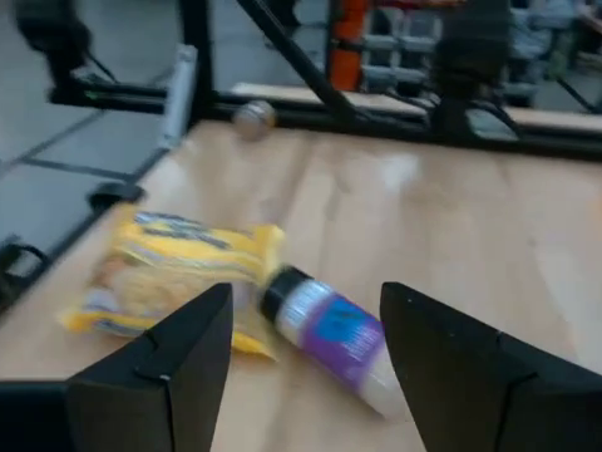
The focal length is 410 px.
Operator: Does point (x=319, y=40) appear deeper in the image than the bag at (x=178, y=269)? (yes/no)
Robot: Yes.
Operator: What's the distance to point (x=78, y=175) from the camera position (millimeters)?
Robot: 2047 mm.
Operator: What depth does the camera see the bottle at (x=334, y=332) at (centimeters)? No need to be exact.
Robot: 25 cm.
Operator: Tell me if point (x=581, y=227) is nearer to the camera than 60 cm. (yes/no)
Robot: Yes.
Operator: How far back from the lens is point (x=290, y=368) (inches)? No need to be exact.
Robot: 11 in.
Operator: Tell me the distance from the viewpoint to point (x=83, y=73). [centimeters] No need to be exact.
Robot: 64 cm.
